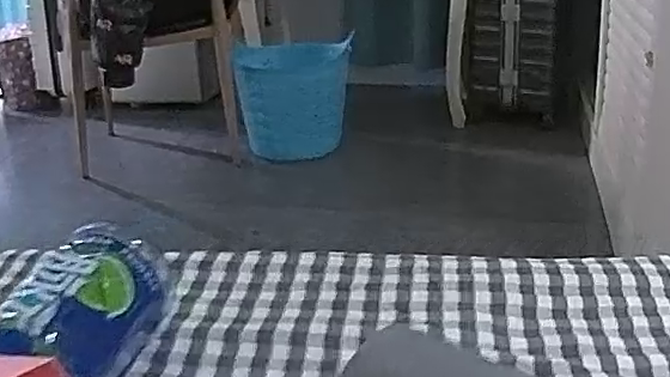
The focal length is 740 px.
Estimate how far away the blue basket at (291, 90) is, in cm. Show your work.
True span ≈ 33.8 cm
Opposite edges: (292, 45), (302, 159)
Span in the image = √((302 − 292)² + (159 − 45)²) = 114 px
Depth = focal length × true span ÷ span in the image = 740 × 33.8 ÷ 114 = 219.4 cm
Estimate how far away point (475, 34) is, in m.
2.335
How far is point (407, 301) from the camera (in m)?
0.444
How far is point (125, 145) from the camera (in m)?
2.335
